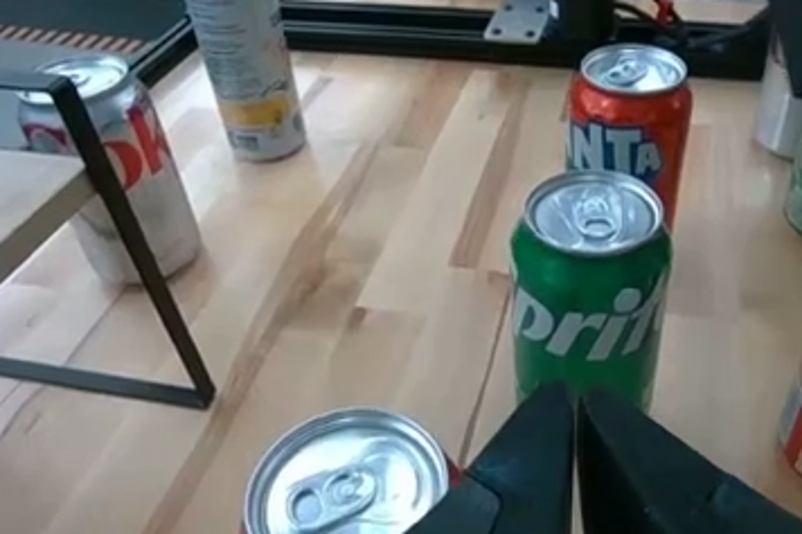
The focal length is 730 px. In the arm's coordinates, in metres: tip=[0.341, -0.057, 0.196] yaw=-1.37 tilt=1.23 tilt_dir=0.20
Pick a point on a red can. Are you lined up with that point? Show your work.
Red can: pixel (343, 499)
Going straight down, the gripper lands: below the picture
Offset right in the picture ~ -0.052 m
Offset up in the picture ~ 0.040 m
Picture right, in the arm's axes = (cos(yaw), sin(yaw)) = (cos(-1.37), sin(-1.37)) = (0.199, -0.980)
Picture up, in the arm's axes = (-sin(yaw), cos(yaw)) = (0.980, 0.199)
Move = offset right * picture right + offset up * picture up = -0.052 * (0.199, -0.980) + 0.040 * (0.980, 0.199) = (0.029, 0.059) m
Target = tip + move = (0.341, -0.057) + (0.029, 0.059) = (0.370, 0.002) m
Distance to move = sqrt(0.029**2 + 0.059**2) = 0.066 m
Lined up (within 0.02 m)? 0.066 >= 0.02, so no
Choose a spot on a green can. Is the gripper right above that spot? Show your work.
Green can: pixel (593, 280)
Going straight down, the gripper lands: below the picture
Offset right in the picture ~ 0.023 m
Offset up in the picture ~ 0.139 m
Picture right, in the arm's axes = (cos(yaw), sin(yaw)) = (cos(-1.37), sin(-1.37)) = (0.199, -0.980)
Picture up, in the arm's axes = (-sin(yaw), cos(yaw)) = (0.980, 0.199)
Move = offset right * picture right + offset up * picture up = 0.023 * (0.199, -0.980) + 0.139 * (0.980, 0.199) = (0.141, 0.005) m
Target = tip + move = (0.341, -0.057) + (0.141, 0.005) = (0.482, -0.052) m
Distance to move = sqrt(0.141**2 + 0.005**2) = 0.141 m
Lined up (within 0.02 m)? 0.141 >= 0.02, so no
